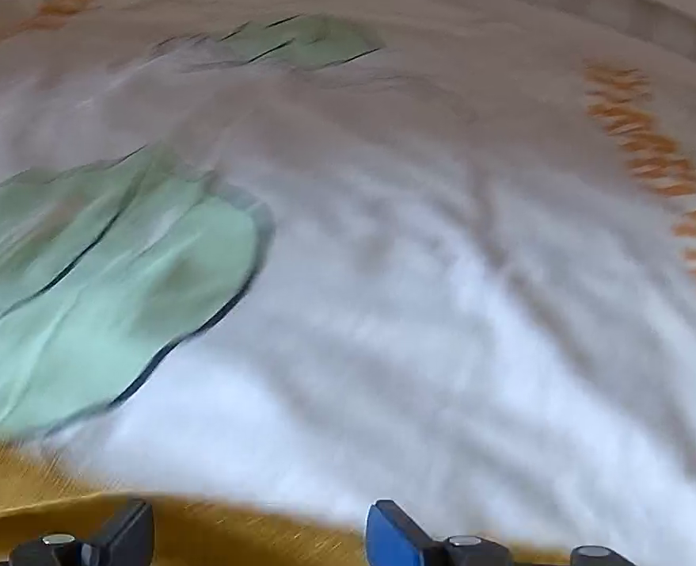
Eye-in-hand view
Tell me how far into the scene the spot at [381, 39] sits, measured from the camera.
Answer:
Approx. 716 mm.
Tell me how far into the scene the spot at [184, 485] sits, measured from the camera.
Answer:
Approx. 172 mm.
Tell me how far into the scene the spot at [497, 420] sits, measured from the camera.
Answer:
Approx. 214 mm.
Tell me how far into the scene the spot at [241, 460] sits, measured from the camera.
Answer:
Approx. 182 mm.
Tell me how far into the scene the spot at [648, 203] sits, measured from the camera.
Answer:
Approx. 435 mm.
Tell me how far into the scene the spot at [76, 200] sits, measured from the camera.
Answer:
Approx. 335 mm.
